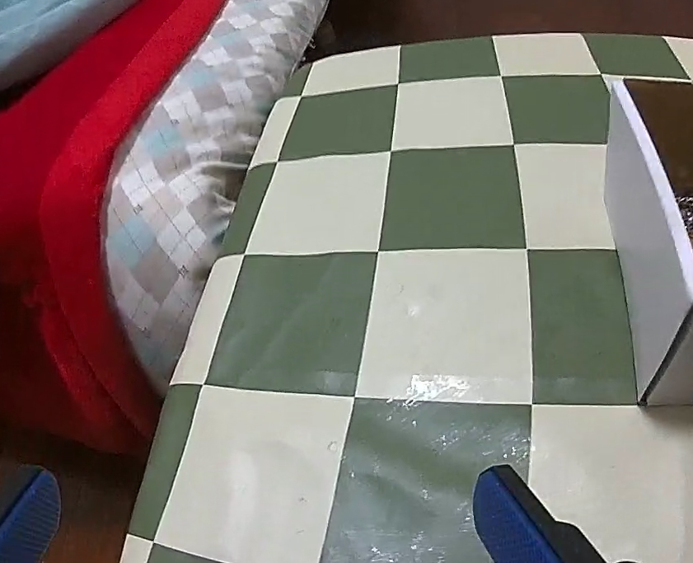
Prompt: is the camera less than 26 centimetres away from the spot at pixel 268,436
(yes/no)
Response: yes

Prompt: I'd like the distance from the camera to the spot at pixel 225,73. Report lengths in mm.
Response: 420

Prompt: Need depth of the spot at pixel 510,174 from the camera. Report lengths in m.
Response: 0.267

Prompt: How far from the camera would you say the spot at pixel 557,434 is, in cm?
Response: 17.9

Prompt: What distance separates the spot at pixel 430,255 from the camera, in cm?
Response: 24.7

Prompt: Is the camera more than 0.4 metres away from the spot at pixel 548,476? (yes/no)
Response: no

